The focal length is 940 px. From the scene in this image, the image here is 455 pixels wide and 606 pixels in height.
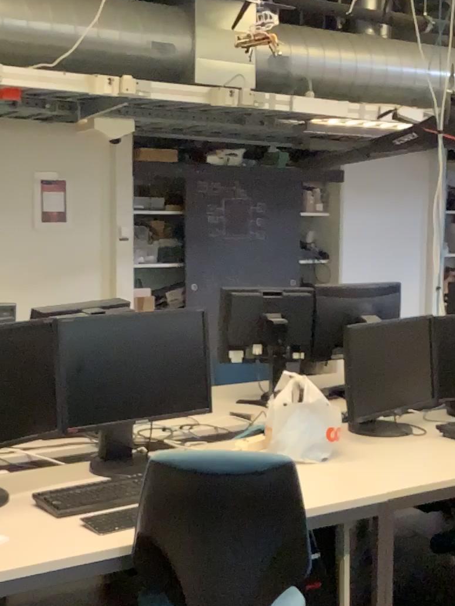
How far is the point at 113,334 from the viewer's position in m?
2.99

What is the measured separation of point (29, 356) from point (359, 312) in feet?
6.63

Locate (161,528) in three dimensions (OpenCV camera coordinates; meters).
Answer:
(-0.16, 0.53, 2.21)

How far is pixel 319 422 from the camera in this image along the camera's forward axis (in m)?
3.30

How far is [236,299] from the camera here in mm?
4301

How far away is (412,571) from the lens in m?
4.09

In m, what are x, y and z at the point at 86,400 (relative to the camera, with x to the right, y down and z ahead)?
(-0.44, 0.31, 2.92)

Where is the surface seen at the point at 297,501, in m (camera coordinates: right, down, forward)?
(0.17, 0.48, 2.25)

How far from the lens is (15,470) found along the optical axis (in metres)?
2.88

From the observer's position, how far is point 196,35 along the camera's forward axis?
4.82m

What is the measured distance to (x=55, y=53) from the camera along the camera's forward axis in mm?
4375

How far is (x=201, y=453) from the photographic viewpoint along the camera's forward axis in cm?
223

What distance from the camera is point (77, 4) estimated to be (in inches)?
173
